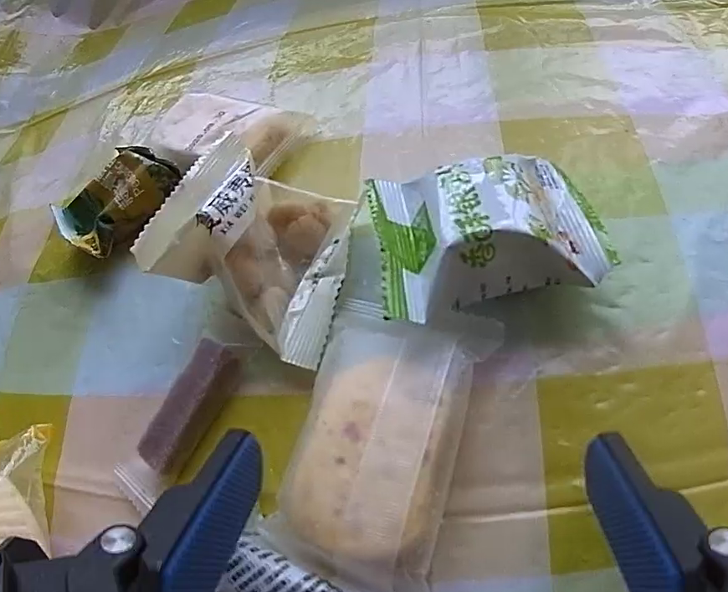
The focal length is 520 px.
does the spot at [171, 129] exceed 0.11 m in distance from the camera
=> yes
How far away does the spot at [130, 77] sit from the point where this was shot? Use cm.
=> I'd estimate 30.4 cm.
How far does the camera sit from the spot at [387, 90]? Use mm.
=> About 221 mm.
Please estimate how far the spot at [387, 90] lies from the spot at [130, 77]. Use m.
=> Roughly 0.199 m.
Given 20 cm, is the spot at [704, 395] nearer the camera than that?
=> yes
